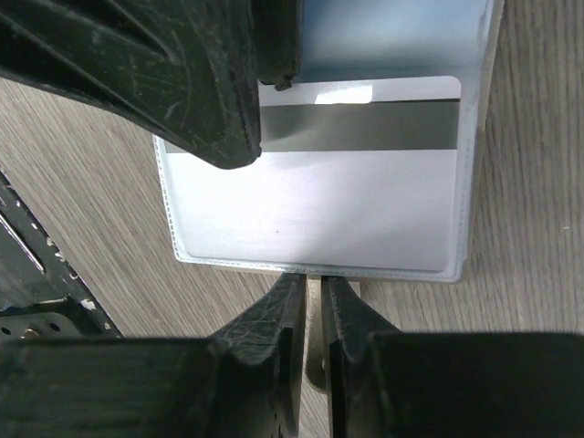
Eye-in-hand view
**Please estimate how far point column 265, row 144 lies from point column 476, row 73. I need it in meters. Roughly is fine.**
About 0.06 m.

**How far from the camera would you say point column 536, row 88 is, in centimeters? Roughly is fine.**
It's roughly 10 cm from the lens.

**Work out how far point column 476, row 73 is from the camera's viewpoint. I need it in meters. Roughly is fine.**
Looks like 0.09 m.

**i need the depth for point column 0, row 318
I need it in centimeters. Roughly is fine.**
I'd estimate 23 cm.

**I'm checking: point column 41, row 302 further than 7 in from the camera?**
yes

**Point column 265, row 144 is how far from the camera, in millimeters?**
113 mm, roughly.

